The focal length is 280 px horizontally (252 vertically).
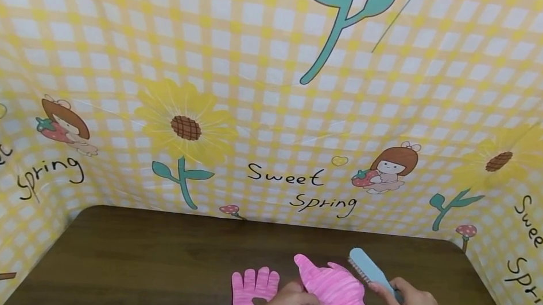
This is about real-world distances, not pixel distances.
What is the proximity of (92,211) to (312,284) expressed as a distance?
0.593m

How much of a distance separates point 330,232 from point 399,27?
56.0 centimetres

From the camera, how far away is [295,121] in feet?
1.557

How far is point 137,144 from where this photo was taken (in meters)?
0.552

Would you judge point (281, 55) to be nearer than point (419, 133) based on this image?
Yes

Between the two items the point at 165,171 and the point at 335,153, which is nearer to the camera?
the point at 335,153

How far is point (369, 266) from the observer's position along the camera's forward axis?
46.5cm

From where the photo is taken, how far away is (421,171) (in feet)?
1.877

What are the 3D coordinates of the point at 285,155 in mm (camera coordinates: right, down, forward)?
(26, 7, 530)

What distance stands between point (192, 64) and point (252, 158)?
0.683ft

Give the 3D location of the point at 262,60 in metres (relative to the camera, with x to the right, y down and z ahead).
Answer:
(-0.012, -0.142, 0.405)

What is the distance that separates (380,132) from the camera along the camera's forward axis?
49.8 cm

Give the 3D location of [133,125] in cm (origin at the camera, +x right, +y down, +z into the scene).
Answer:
(-25.5, -5.4, 53.0)

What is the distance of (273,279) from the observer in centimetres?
58.6

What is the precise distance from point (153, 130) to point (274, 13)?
0.321 metres

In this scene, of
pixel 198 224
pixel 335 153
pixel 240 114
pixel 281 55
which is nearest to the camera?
pixel 281 55

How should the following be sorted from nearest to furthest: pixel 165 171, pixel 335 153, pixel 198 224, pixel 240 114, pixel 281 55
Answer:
pixel 281 55
pixel 240 114
pixel 335 153
pixel 165 171
pixel 198 224

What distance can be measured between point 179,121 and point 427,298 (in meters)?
0.515

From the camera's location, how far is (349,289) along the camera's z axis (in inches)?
17.50

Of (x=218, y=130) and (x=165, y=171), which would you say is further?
(x=165, y=171)

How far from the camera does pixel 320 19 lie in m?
0.366

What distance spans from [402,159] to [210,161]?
0.385m

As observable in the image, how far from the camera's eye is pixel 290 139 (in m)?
0.500
